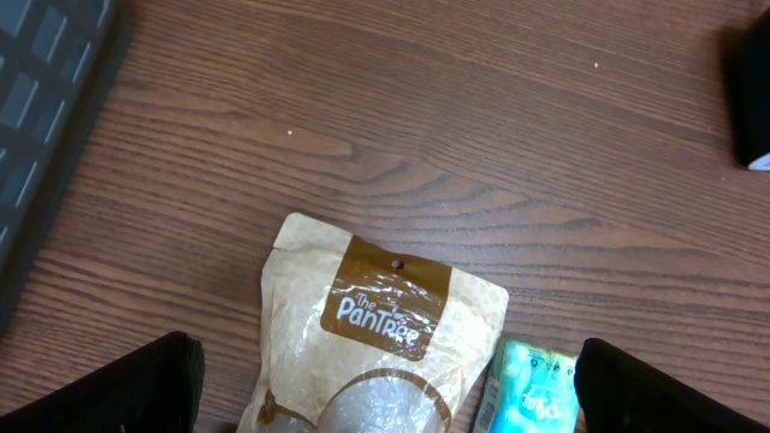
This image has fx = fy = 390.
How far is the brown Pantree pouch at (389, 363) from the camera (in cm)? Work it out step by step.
True size ≈ 13.1 cm
Edge pixels: (262, 321), (468, 389)
Size in the image = √((468 − 262)² + (389 − 321)²) = 217 px
Distance from the camera = focal length × true size ÷ size in the image = 390 × 13.1 ÷ 217 = 23.5 cm
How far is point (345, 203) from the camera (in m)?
0.265
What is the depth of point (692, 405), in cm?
6.3
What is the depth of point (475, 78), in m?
0.291
